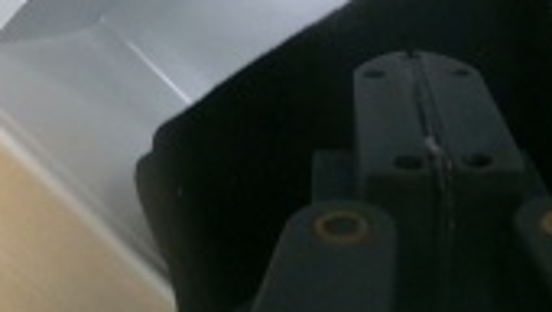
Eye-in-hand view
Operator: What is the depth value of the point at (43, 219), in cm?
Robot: Approx. 23.0 centimeters.
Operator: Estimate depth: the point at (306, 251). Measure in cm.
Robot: Approx. 6.7 centimeters.
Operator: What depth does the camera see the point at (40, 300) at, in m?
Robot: Approx. 0.236 meters.
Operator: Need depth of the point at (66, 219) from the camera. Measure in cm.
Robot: Approx. 22.9 centimeters.
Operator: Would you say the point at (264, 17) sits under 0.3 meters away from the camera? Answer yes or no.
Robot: Yes.
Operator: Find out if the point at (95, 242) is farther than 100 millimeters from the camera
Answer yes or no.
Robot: Yes.
